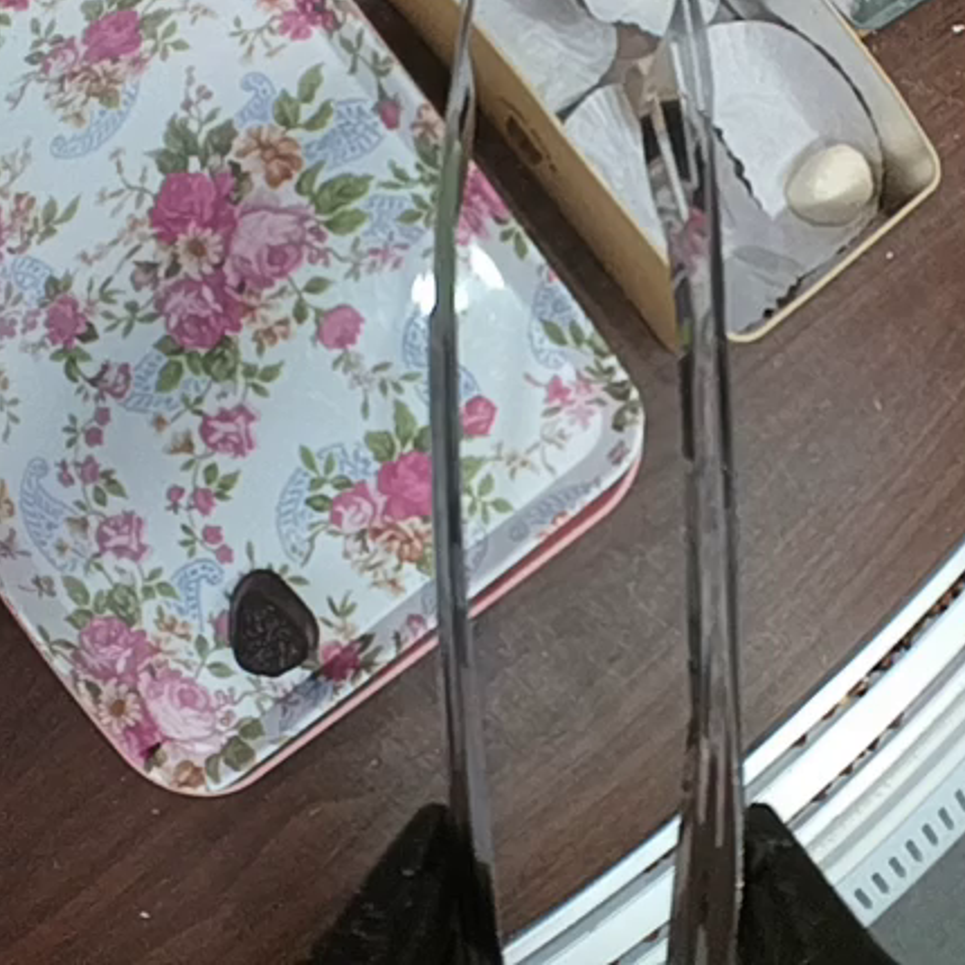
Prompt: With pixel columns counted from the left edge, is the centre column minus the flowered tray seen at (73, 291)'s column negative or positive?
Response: Positive

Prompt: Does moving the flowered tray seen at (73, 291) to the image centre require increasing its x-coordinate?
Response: Yes

